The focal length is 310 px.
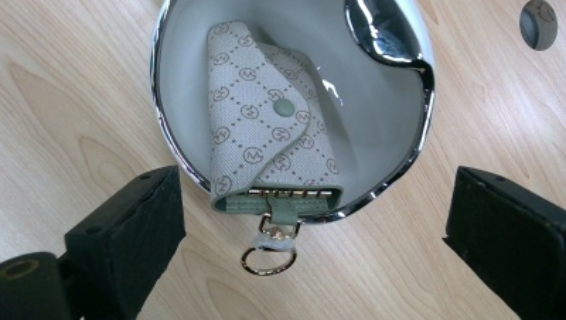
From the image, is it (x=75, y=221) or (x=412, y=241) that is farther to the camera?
(x=412, y=241)

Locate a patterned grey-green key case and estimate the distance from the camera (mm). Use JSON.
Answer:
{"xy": [268, 129], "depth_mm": 140}

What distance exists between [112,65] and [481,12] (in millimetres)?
310

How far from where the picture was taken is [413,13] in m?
0.120

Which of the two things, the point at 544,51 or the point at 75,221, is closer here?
the point at 75,221

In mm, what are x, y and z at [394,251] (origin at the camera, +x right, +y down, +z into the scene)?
(94, 77, 256)

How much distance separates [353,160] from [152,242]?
12.3 centimetres

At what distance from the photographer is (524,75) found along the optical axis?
0.292 metres

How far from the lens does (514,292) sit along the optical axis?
70 millimetres

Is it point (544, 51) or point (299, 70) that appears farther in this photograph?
point (544, 51)

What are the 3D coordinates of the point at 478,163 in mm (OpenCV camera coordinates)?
(181, 3, 278)

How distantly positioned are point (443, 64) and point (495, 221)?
23.2 cm

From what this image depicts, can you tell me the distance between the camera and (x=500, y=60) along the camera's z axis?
0.928 feet

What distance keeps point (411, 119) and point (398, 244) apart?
15.1 centimetres

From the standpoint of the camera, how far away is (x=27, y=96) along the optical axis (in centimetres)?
18.4

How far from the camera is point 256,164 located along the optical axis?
0.128 meters

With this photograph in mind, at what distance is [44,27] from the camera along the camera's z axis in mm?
186

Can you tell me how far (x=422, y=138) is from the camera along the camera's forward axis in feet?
0.441
